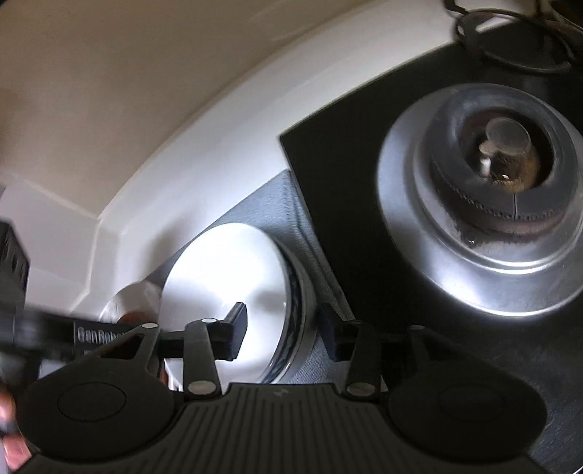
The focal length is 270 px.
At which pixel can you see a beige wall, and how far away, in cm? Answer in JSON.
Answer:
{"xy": [146, 73], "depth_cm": 25.8}

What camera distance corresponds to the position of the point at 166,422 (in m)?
0.043

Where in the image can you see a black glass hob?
(350, 190)

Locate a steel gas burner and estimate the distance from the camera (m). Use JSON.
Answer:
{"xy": [503, 175], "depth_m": 0.122}

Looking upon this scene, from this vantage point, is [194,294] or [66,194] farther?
[66,194]

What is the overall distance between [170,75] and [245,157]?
0.148 m

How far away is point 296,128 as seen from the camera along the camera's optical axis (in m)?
0.281

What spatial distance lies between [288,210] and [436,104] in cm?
16.5

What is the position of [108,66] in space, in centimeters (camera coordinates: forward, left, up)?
(23.0, 21.2, 21.7)

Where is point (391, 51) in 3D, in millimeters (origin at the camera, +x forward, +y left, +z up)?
(247, -130, 230)

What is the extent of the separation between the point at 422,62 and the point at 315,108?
0.443 feet

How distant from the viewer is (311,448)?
0.040 metres

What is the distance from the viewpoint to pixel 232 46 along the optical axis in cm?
26.3

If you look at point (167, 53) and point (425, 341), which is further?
point (167, 53)

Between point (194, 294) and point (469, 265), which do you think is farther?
point (194, 294)

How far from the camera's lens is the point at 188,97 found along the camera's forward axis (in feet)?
1.003

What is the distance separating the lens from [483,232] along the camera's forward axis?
0.133m

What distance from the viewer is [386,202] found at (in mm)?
190

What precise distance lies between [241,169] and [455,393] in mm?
298

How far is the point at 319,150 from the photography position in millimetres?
249
